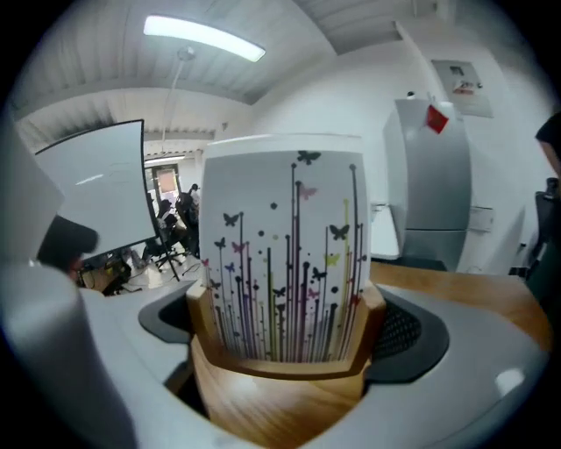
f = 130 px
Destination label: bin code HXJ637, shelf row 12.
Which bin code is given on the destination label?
The bin code on the label is HXJ637.
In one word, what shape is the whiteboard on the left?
Rectangular
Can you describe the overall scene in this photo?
A wide-angle view shows a bright indoor room with white walls and a light on the ceiling. In the middle, a white object decorated with butterflies and colourful vertical lines is held between the gripper's jaws above a wooden surface. A whiteboard stands on the left and a tall grey refrigerator is on the right.
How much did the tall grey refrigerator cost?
Can't tell from the photo.
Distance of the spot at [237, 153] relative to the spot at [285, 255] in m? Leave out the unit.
0.068
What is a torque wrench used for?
It is used to tighten bolts or nuts to a specific torque.
